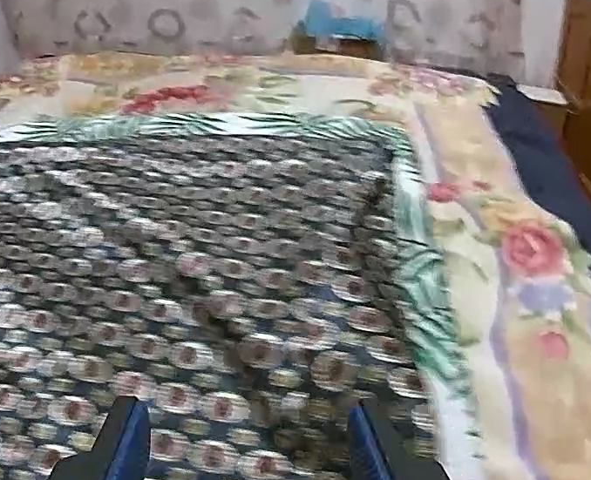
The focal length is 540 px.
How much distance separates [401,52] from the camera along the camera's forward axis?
220.7cm

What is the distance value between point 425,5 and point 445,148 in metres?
1.19

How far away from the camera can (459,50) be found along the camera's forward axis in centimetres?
216.9

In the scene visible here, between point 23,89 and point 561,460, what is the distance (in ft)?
5.06

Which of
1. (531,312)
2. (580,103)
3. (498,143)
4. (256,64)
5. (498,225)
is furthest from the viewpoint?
(580,103)

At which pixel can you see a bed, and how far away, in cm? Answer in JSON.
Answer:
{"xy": [513, 248], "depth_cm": 87.7}

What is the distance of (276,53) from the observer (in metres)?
2.27

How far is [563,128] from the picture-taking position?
6.946ft

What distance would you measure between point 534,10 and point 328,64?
114.3cm

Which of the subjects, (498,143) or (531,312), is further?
(498,143)

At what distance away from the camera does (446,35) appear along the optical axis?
213.8cm

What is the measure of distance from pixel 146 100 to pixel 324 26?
1015mm

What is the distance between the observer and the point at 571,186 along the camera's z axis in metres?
1.09

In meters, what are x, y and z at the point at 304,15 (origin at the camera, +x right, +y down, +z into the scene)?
(0.051, -0.937, 2.152)

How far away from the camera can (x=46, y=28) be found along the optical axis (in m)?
2.20

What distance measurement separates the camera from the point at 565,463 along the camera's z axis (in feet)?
1.71

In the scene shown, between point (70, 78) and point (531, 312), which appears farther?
point (70, 78)

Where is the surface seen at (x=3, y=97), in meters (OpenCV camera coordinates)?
(-0.809, -0.416, 1.350)
